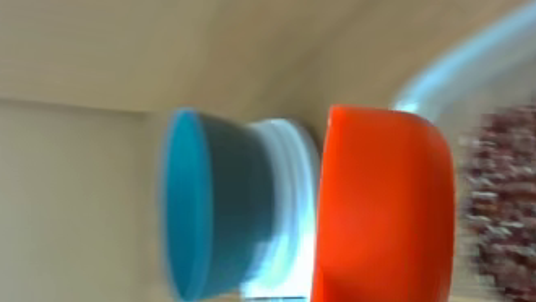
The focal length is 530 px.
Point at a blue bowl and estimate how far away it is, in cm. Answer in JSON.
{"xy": [216, 192], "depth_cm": 37.7}
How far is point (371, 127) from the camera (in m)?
0.123
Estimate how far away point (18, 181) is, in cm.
107.2
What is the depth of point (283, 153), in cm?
42.8
